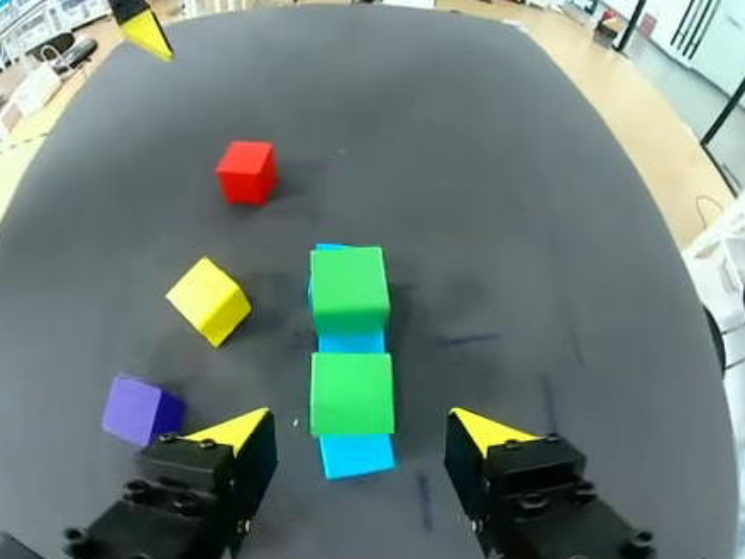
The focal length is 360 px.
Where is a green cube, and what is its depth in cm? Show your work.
Location: (349, 383)
Edge pixels: (310, 394), (391, 394)
Size in pixels = 391 − 310 = 81 px
Real size ≈ 2.9 cm
Distance = focal length × real size ÷ size in pixels = 360 × 2.9 ÷ 81 = 12.9 cm
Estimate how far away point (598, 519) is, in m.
0.052
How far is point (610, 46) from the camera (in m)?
2.570
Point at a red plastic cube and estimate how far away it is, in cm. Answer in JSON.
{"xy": [248, 166], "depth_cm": 20.7}
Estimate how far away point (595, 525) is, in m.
0.050
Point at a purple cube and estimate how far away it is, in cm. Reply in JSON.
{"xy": [143, 412], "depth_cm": 13.4}
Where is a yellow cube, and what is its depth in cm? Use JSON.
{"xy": [205, 293], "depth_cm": 16.5}
